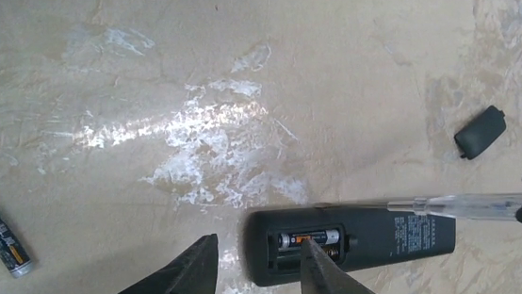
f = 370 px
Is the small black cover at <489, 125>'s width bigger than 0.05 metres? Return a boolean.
False

